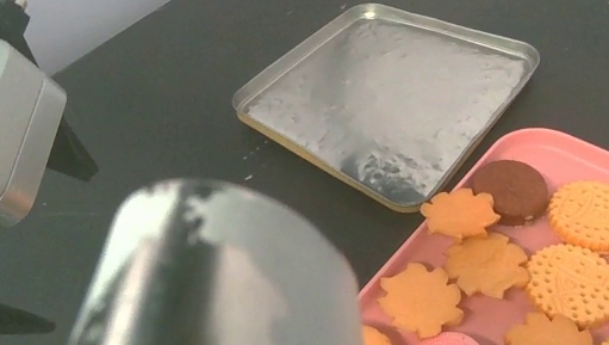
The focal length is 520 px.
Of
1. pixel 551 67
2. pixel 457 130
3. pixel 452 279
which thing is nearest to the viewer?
pixel 452 279

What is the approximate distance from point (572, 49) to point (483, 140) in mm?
128

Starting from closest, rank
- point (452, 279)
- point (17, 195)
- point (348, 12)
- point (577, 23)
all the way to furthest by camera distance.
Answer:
1. point (17, 195)
2. point (452, 279)
3. point (577, 23)
4. point (348, 12)

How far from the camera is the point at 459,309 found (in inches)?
10.59

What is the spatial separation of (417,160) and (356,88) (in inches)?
3.64

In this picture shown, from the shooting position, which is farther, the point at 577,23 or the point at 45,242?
the point at 577,23

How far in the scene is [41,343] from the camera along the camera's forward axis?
1.055 ft

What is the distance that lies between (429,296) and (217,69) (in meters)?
0.298

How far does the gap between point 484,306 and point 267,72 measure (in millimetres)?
258

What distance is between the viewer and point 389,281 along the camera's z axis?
0.287m

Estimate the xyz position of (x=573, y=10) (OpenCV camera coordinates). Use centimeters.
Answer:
(23.9, -14.4, 44.2)

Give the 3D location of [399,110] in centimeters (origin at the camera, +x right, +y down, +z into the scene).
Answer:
(7.3, -4.7, 39.1)

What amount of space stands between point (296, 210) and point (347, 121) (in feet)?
0.280

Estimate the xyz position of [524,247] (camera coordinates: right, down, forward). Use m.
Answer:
(0.128, 0.043, 0.297)

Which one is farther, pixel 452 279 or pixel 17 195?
pixel 452 279

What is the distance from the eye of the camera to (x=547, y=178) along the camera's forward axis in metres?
0.325

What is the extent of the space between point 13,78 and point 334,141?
27.2 cm

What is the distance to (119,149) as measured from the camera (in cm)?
42.9

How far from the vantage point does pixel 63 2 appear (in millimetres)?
570

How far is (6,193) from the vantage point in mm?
121

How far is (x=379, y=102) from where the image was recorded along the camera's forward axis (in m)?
0.401

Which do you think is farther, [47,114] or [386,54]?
[386,54]

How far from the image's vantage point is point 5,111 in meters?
0.122
